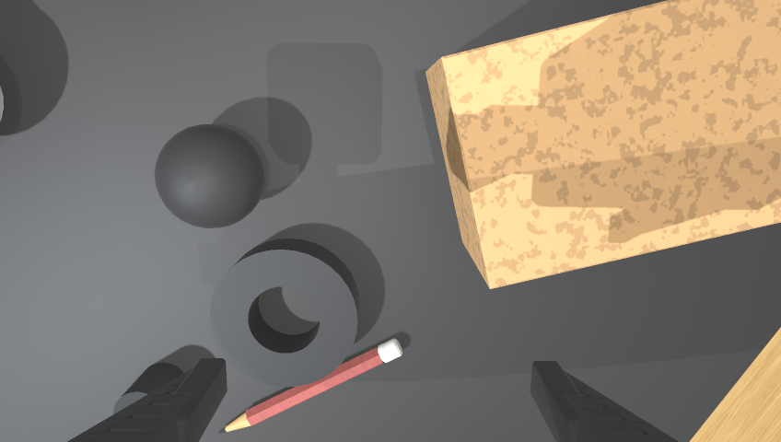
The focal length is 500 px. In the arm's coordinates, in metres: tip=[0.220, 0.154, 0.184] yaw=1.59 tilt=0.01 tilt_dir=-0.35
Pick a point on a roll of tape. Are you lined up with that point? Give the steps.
Roll of tape: at (269, 344)
Where the gripper would land: (382, 243)
Gap right in the picture: about -0.052 m
Gap up in the picture: about -0.044 m
Picture right, in the arm's axes = (cos(yaw), sin(yaw)) = (cos(1.59), sin(1.59)) = (-0.019, 1.000)
Picture up, in the arm's axes = (-sin(yaw), cos(yaw)) = (-1.000, -0.019)
Move = gap right * picture right + gap up * picture up = -0.052 * (-0.019, 1.000) + (-0.044) * (-1.000, -0.019) = (0.045, -0.051) m
Target = tip + move = (0.220, 0.154) + (0.045, -0.051) = (0.265, 0.103) m
Length of the move = sqrt(0.045^2 + (-0.051)^2) = 0.068 m
Lined up (within 0.02 m)? 0.068 >= 0.02, so no
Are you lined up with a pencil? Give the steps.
Pencil: at (319, 387)
Where the gripper would land: (382, 243)
Gap right in the picture: about -0.030 m
Gap up in the picture: about -0.069 m
Picture right, in the arm's axes = (cos(yaw), sin(yaw)) = (cos(1.59), sin(1.59)) = (-0.019, 1.000)
Picture up, in the arm's axes = (-sin(yaw), cos(yaw)) = (-1.000, -0.019)
Move = gap right * picture right + gap up * picture up = -0.030 * (-0.019, 1.000) + (-0.069) * (-1.000, -0.019) = (0.070, -0.029) m
Target = tip + move = (0.220, 0.154) + (0.070, -0.029) = (0.290, 0.125) m
Length of the move = sqrt(0.070^2 + (-0.029)^2) = 0.076 m
Lined up (within 0.02 m)? 0.076 >= 0.02, so no
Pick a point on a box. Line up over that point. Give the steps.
Box: at (613, 135)
Where the gripper would land: (382, 243)
Gap right in the picture: about 0.074 m
Gap up in the picture: about 0.055 m
Picture right, in the arm's axes = (cos(yaw), sin(yaw)) = (cos(1.59), sin(1.59)) = (-0.019, 1.000)
Picture up, in the arm's axes = (-sin(yaw), cos(yaw)) = (-1.000, -0.019)
Move = gap right * picture right + gap up * picture up = 0.074 * (-0.019, 1.000) + 0.055 * (-1.000, -0.019) = (-0.056, 0.073) m
Target = tip + move = (0.220, 0.154) + (-0.056, 0.073) = (0.164, 0.227) m
Length of the move = sqrt((-0.056)^2 + 0.073^2) = 0.092 m
Lined up before moving (within 0.02 m)? 0.092 >= 0.02, so no
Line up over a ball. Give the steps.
Ball: at (209, 176)
Where the gripper would land: (382, 243)
Gap right in the picture: about -0.064 m
Gap up in the picture: about 0.037 m
Picture right, in the arm's axes = (cos(yaw), sin(yaw)) = (cos(1.59), sin(1.59)) = (-0.019, 1.000)
Picture up, in the arm's axes = (-sin(yaw), cos(yaw)) = (-1.000, -0.019)
Move = gap right * picture right + gap up * picture up = -0.064 * (-0.019, 1.000) + 0.037 * (-1.000, -0.019) = (-0.036, -0.065) m
Target = tip + move = (0.220, 0.154) + (-0.036, -0.065) = (0.184, 0.089) m
Length of the move = sqrt((-0.036)^2 + (-0.065)^2) = 0.074 m
Lined up before moving (within 0.02 m)? 0.074 >= 0.02, so no
